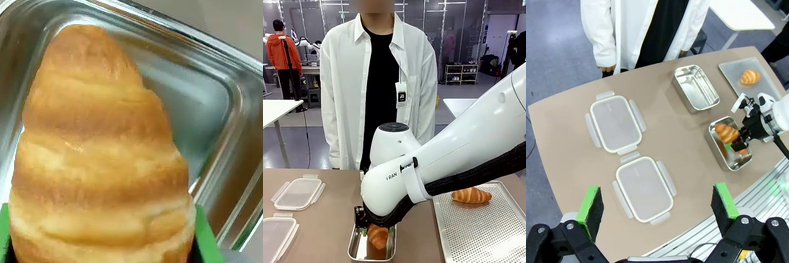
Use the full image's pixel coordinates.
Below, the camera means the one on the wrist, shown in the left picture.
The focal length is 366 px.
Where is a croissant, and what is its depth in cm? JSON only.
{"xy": [100, 156], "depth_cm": 9.8}
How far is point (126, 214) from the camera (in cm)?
9.8
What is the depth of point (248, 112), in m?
0.168
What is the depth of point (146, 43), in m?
0.170
